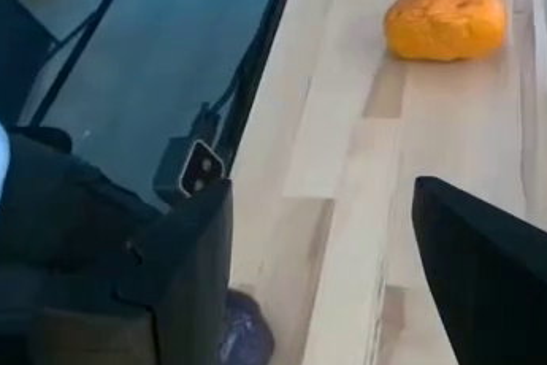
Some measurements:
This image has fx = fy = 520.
- Robot self-check: advance 8 in in gripper direction; still short of the orange fruit at x=443, y=21? True or false?
- true
- How far across, left or right, is the orange fruit at x=443, y=21 from the jaws in inches?
- For the orange fruit at x=443, y=21: 4.2 in right.
